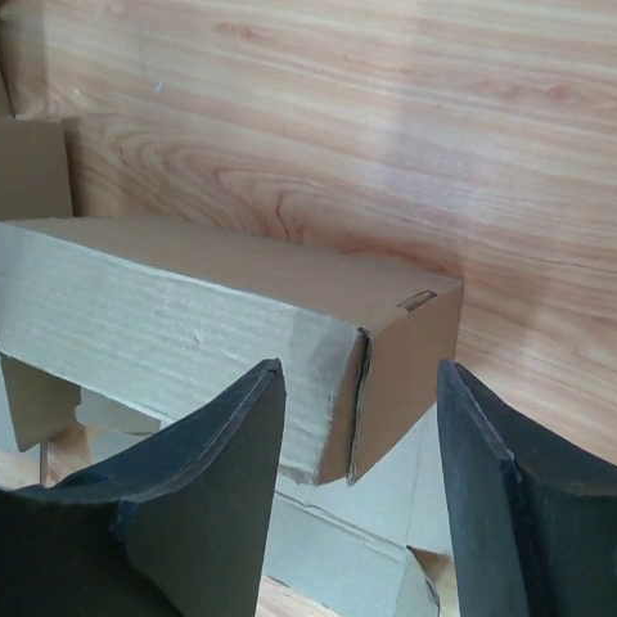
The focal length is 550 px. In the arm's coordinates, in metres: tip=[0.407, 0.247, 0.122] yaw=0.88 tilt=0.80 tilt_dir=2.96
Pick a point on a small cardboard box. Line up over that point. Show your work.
Small cardboard box: at (139, 305)
Spot straight below the gripper: (355, 361)
Gap right in the image ~ -0.081 m
Gap up in the image ~ 0.011 m
Image right, in the arm's axes = (cos(yaw), sin(yaw)) = (cos(0.88), sin(0.88)) = (0.637, 0.771)
Image up, in the arm's axes = (-sin(yaw), cos(yaw)) = (-0.771, 0.637)
Move = gap right * image right + gap up * image up = -0.081 * (0.637, 0.771) + 0.011 * (-0.771, 0.637) = (-0.060, -0.055) m
New position = tip + move = (0.407, 0.247) + (-0.060, -0.055) = (0.347, 0.192) m
Distance to move = sqrt((-0.060)**2 + (-0.055)**2) = 0.081 m
Lined up already (within 0.02 m)? 0.081 >= 0.02, so no
